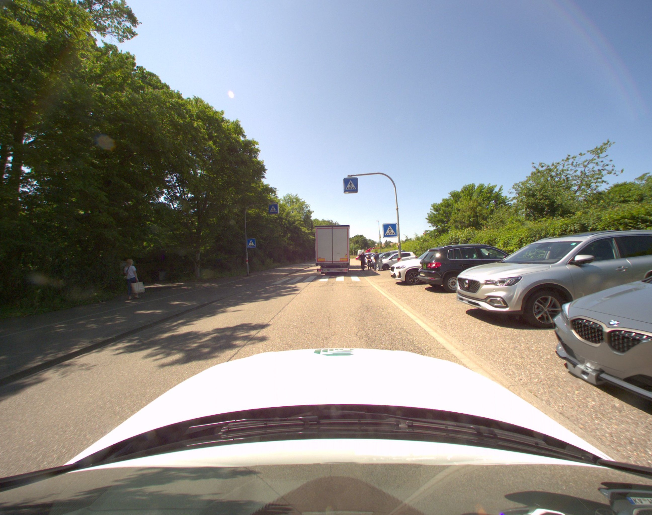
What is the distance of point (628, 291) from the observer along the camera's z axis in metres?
2.82

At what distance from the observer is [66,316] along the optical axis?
23.8ft

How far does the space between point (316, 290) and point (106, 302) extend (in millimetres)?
8199

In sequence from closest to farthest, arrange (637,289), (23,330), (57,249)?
(637,289) → (23,330) → (57,249)

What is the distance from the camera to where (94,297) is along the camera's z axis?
9.28 meters

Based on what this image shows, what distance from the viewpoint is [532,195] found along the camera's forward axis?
1697 centimetres

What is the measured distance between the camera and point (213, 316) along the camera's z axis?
6.85 m

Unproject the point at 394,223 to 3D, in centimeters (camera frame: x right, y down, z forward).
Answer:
(366, -186, 1409)

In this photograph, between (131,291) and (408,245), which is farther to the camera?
(408,245)

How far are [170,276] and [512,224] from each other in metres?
23.2

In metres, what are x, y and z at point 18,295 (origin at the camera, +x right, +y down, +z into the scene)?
(-10.69, 1.34, 8.36)

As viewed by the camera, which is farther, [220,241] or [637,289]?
[220,241]

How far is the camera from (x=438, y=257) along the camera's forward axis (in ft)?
28.7

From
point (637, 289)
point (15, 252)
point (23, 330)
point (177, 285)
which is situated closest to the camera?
point (637, 289)

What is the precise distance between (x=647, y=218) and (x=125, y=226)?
20.1 metres

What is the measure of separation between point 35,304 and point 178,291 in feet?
16.7

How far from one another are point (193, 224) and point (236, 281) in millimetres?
5381

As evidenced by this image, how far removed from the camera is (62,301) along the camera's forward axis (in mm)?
8249

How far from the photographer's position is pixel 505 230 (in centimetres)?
1428

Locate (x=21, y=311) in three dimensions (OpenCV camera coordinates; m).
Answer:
(-9.10, 1.62, 7.18)

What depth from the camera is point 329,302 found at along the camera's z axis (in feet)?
25.7

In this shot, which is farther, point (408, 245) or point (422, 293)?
point (408, 245)

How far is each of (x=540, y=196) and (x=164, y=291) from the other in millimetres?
24220
